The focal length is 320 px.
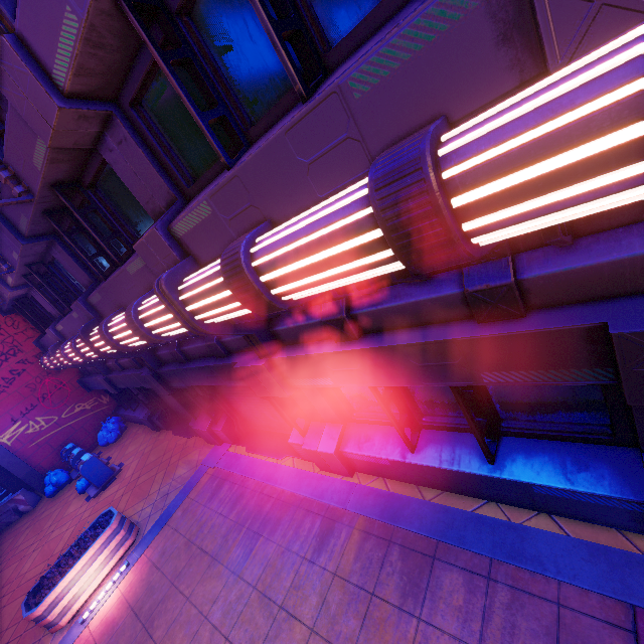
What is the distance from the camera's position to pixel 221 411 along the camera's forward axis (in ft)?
31.1

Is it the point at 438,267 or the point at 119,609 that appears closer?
the point at 438,267

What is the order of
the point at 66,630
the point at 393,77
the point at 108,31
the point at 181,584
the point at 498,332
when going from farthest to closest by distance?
the point at 66,630
the point at 181,584
the point at 108,31
the point at 498,332
the point at 393,77

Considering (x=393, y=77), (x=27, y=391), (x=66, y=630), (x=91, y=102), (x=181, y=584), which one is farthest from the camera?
(x=27, y=391)

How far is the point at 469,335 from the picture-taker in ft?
9.95

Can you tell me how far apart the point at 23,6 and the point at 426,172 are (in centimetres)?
437

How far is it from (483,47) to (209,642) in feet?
25.8

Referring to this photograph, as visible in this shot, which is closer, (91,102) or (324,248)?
(324,248)

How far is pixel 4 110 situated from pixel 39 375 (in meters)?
13.8

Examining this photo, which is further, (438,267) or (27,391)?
(27,391)

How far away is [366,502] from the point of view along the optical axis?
560cm

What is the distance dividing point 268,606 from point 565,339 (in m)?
5.74

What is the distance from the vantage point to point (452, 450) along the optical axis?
4.74 meters

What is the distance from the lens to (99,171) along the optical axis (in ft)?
17.4

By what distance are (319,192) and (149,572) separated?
8.68 meters

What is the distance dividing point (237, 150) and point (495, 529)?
5.71m

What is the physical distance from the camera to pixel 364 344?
392 cm

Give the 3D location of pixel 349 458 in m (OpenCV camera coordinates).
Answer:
(0.52, 2.55, 6.02)

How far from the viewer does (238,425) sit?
9.16 metres

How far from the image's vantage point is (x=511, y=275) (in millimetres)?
2715

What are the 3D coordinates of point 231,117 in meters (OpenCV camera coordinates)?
(-0.94, -2.15, 3.38)

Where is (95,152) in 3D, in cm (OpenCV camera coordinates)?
(-344, -257, 488)

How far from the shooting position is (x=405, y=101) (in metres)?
2.11
